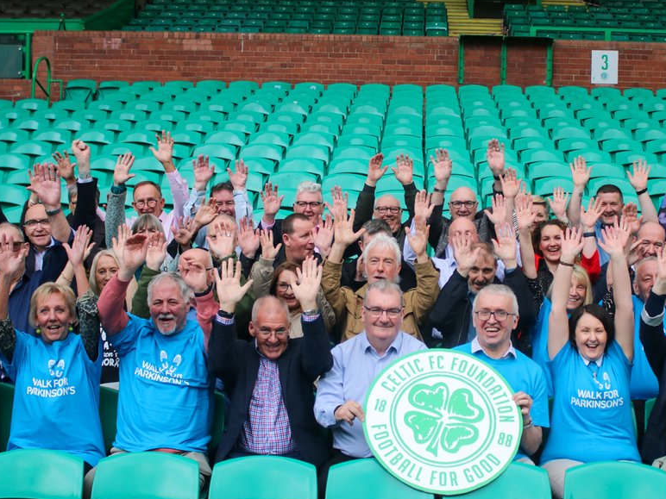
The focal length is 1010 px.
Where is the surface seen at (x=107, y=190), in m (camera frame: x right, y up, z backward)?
(-1.92, 0.51, -8.71)

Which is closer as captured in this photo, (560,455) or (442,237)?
(560,455)

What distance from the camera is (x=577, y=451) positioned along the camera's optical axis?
4.53 m

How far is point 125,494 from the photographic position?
4280 mm

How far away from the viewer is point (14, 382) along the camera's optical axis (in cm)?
500

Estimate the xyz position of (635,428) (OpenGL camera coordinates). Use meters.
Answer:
(1.47, -0.87, -4.85)

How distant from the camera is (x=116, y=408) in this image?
5.07 meters

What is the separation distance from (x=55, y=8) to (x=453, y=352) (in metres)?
13.8

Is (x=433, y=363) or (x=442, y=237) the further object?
(x=442, y=237)

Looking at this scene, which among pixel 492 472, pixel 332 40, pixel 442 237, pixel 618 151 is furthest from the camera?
pixel 332 40

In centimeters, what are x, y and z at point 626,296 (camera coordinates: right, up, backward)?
(137, -22, -468)

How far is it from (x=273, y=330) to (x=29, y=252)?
1980 mm

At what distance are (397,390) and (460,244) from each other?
93 centimetres

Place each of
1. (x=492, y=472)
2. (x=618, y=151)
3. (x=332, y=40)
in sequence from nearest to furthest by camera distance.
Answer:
(x=492, y=472) < (x=618, y=151) < (x=332, y=40)

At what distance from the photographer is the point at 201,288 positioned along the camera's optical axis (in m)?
4.91

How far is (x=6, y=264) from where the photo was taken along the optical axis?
15.7 ft

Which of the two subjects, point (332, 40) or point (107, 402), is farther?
point (332, 40)

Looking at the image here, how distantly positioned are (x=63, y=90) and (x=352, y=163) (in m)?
6.48

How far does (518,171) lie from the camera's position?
8842 mm

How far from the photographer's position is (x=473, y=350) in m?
4.63

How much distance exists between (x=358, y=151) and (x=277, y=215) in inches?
61.6

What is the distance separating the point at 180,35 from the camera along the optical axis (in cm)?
1434

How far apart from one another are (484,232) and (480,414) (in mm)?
2019
